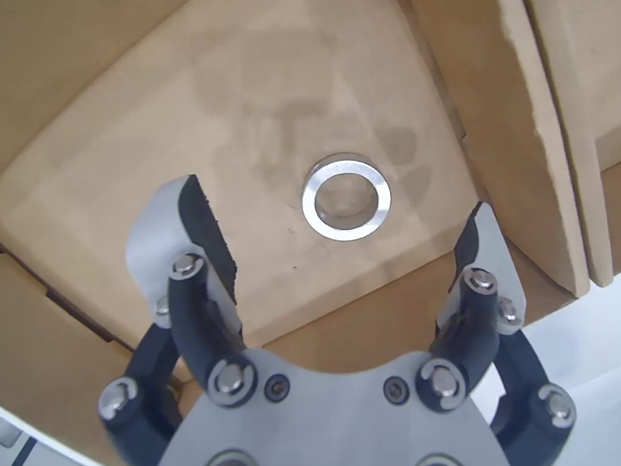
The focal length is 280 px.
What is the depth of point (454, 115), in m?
0.151
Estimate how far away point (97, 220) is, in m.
0.169
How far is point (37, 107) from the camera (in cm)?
12.9
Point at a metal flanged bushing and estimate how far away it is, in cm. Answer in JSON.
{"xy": [349, 226], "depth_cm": 16.7}
